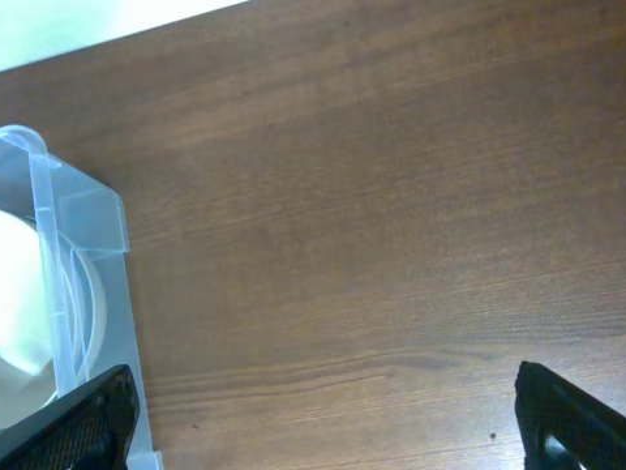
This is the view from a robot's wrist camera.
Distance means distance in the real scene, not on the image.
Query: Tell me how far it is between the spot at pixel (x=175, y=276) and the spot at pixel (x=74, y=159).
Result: Around 18.2 centimetres.
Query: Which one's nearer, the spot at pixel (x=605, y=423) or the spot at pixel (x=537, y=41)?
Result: The spot at pixel (x=605, y=423), it seems.
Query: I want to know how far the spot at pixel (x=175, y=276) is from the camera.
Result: I'd say 44.0 centimetres.
